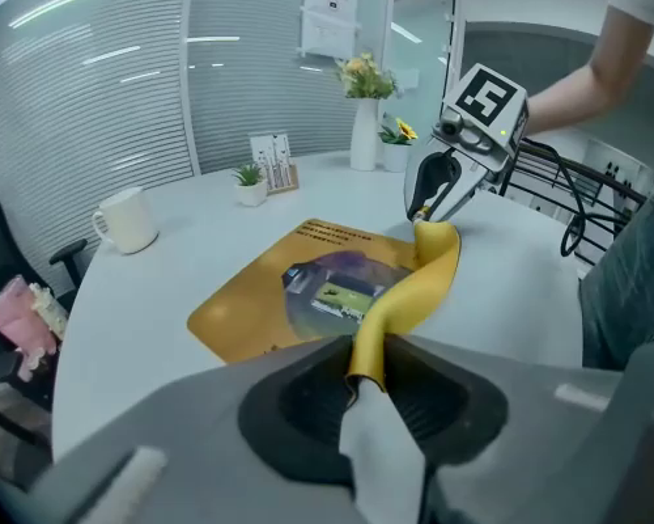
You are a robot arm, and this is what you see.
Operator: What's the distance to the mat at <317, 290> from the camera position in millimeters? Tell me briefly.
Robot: Somewhere near 221 mm.
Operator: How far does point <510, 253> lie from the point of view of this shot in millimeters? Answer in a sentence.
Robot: I'd say 245 mm.
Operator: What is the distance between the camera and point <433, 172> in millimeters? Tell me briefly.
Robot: 224 mm from the camera.
